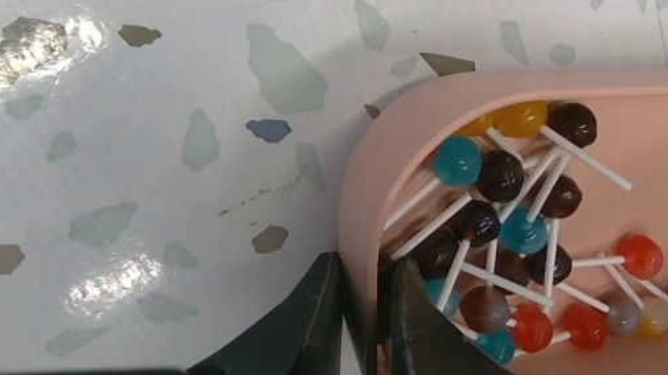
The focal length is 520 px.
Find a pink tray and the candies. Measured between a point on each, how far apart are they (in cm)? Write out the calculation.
Pink tray: pixel (375, 164), depth ≈ 12.0 cm
Candies: pixel (520, 243), depth ≈ 15.3 cm
Gap across the image ≈ 4.7 cm
Depth gap = 15.3 - 12.0 = 3.3 cm
Straight-line distance = √(gap across the image² + depth gap²) = √(4.7² + 3.3²) = 5.7 cm
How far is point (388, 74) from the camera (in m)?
0.14
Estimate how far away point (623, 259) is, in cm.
17.7
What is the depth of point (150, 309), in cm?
14.2
